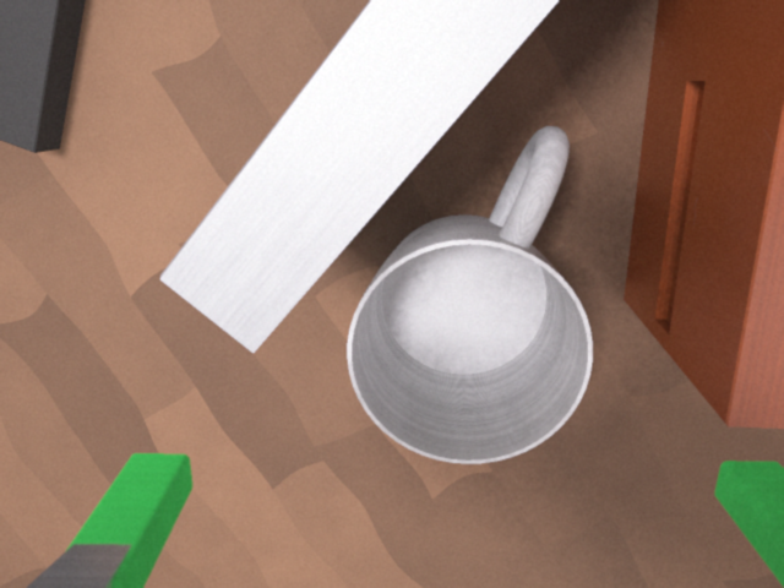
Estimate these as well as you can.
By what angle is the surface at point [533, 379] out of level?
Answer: about 85°
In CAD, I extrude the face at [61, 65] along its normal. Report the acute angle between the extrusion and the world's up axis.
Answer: about 90°
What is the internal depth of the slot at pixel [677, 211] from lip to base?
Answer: about 0.4 centimetres
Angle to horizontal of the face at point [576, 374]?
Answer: about 88°
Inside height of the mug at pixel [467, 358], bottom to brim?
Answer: about 5.4 centimetres
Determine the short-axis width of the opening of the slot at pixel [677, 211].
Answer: about 1.4 centimetres
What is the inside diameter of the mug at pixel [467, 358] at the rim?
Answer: about 7.0 centimetres
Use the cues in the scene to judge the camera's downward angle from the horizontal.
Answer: about 71°
